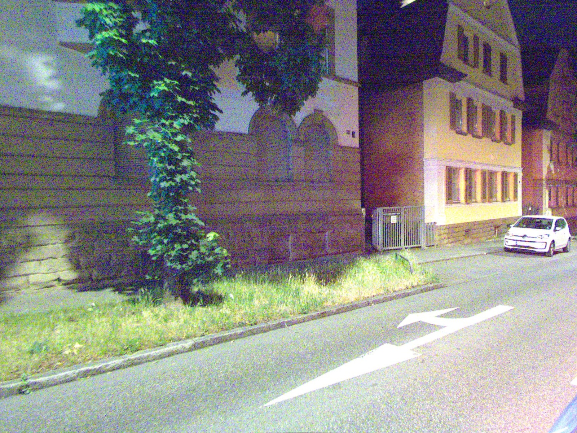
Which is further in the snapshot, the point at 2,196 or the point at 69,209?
the point at 69,209

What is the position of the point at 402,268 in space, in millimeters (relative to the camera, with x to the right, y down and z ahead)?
(2647, 1147, 8154)

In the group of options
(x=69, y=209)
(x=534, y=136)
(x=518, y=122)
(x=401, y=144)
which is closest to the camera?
(x=69, y=209)

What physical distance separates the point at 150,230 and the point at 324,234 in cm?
631

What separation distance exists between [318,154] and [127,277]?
599cm

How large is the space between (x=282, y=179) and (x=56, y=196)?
16.8ft

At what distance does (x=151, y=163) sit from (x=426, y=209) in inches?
497

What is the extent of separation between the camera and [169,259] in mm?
4920

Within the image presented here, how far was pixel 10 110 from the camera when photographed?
6.06m

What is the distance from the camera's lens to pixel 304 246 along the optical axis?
991 centimetres

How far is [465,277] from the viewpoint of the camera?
837 cm

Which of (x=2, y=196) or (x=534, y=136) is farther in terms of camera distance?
(x=534, y=136)

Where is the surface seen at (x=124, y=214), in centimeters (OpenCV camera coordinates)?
(-319, -4, 715)

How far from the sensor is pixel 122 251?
7087 mm

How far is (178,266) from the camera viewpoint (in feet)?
15.9

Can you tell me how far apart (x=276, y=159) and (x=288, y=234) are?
196 cm

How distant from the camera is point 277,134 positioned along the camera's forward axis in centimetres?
955

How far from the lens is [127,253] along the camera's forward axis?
281 inches

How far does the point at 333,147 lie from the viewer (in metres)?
10.6

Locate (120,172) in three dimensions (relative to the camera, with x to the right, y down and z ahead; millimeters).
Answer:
(-3320, -845, 7266)

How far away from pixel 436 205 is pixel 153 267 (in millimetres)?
12365

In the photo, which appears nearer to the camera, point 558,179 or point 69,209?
point 69,209

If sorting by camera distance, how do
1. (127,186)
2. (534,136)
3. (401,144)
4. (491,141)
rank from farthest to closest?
(534,136) > (491,141) > (401,144) > (127,186)
